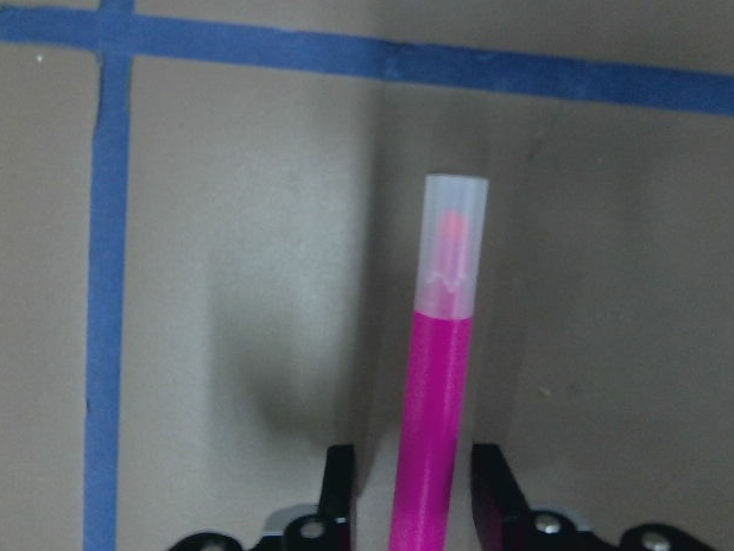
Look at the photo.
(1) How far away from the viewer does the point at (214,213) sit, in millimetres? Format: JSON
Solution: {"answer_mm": 148}
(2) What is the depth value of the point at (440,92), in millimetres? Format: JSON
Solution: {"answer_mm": 142}
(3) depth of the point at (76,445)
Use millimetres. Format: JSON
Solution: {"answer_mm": 160}
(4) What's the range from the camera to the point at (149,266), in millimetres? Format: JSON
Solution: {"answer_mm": 151}
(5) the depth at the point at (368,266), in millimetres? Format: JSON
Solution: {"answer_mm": 149}
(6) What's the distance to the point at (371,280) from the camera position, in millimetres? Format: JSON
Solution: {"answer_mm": 150}
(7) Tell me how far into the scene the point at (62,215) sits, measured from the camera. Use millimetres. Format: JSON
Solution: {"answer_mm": 149}
